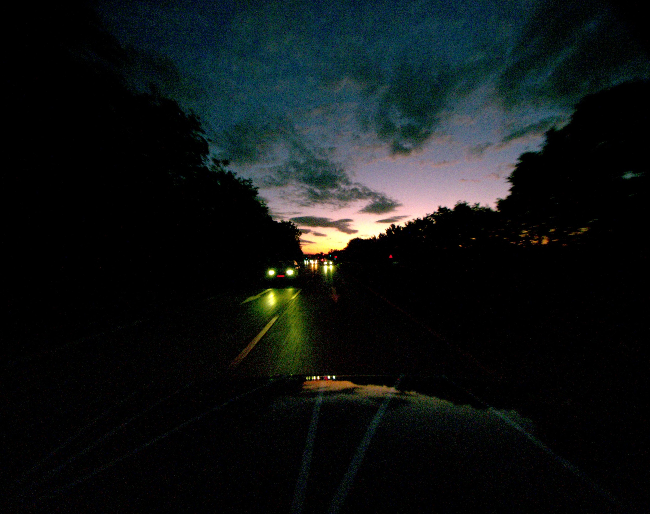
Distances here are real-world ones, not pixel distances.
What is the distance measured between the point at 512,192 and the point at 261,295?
23627 millimetres

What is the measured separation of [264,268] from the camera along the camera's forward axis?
3978 centimetres

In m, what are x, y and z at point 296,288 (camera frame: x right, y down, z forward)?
(-1.77, 1.72, 13.33)

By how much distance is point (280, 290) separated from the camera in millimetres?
12816

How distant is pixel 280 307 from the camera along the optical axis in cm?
835

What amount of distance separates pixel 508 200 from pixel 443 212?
1439 centimetres

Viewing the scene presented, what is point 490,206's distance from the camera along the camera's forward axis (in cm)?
2407

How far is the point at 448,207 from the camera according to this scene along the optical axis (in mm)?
34243

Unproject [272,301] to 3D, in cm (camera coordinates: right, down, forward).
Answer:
(-226, 174, 956)

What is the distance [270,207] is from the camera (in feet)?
124

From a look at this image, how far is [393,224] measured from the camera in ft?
196

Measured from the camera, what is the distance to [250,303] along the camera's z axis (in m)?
9.28

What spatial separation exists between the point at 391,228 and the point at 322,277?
43.6 m

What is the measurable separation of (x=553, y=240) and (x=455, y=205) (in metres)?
14.5

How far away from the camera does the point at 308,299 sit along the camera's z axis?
9766mm

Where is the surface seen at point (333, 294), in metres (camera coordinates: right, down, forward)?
(0.35, 1.67, 11.10)
